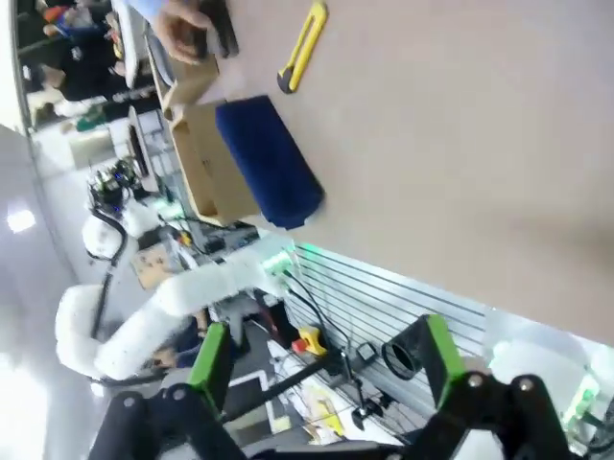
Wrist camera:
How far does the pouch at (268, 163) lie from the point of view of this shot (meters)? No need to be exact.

0.45 meters.

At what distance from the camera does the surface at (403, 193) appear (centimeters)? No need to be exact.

34 centimeters.

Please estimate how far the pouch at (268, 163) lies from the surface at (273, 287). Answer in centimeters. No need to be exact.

59 centimeters.

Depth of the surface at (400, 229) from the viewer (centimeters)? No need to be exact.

36 centimeters.

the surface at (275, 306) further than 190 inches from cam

No.

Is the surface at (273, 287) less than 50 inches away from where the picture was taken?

Yes.

